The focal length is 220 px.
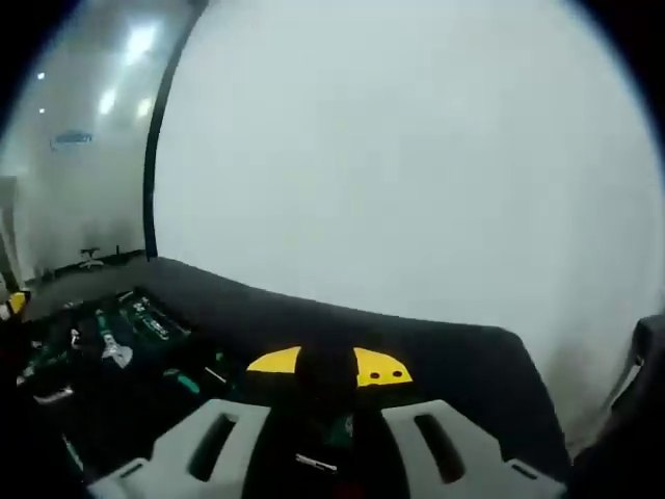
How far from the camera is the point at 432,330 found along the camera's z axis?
0.330 metres

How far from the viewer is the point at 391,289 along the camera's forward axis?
0.401 m

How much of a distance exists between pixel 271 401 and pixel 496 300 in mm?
427

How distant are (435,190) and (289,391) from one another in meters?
0.368

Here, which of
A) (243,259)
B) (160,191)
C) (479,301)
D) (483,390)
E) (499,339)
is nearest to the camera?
(483,390)

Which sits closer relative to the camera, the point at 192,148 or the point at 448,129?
the point at 448,129

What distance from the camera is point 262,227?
19.40 inches

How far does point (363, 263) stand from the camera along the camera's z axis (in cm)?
41.5

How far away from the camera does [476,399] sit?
156 mm

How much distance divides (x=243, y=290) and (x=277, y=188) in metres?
0.251

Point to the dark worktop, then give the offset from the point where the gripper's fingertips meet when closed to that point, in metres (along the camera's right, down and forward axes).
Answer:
(437, 352), offset (0.143, 0.095, 0.134)

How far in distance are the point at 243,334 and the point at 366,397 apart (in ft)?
0.877

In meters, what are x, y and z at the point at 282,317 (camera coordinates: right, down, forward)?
(-0.085, 0.123, 0.367)

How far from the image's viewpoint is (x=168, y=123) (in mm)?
618

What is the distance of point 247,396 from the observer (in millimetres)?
60

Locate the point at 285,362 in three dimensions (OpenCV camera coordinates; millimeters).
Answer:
(-20, 51, 87)

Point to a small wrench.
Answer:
(112,351)

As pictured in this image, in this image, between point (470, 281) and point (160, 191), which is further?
point (160, 191)

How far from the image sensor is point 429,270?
0.367 meters
